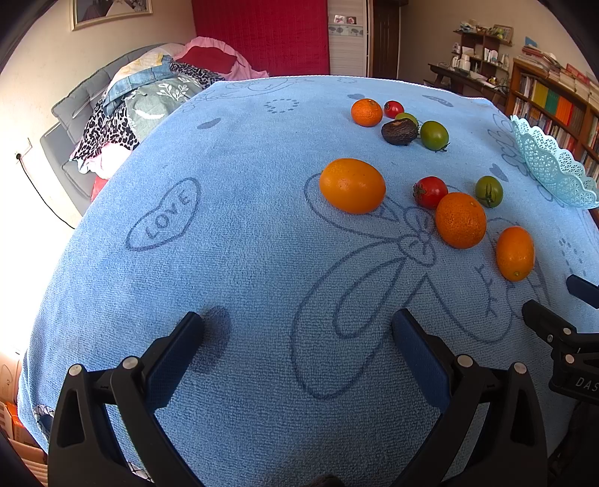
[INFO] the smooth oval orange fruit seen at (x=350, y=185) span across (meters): 0.043
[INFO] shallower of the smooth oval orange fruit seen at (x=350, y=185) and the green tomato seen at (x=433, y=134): smooth oval orange fruit
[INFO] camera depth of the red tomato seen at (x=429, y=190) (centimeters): 14.5
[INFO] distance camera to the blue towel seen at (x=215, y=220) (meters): 0.153
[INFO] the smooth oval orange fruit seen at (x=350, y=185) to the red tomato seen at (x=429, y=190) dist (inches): 2.6
